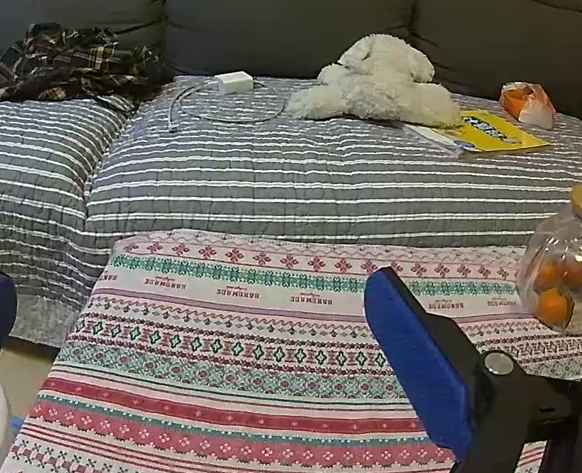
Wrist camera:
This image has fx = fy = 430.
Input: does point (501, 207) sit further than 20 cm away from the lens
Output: yes
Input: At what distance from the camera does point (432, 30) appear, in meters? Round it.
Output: around 0.89 m
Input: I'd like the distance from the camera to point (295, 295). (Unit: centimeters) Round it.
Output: around 43 cm
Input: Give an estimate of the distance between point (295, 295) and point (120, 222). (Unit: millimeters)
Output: around 226 mm
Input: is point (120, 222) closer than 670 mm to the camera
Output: yes
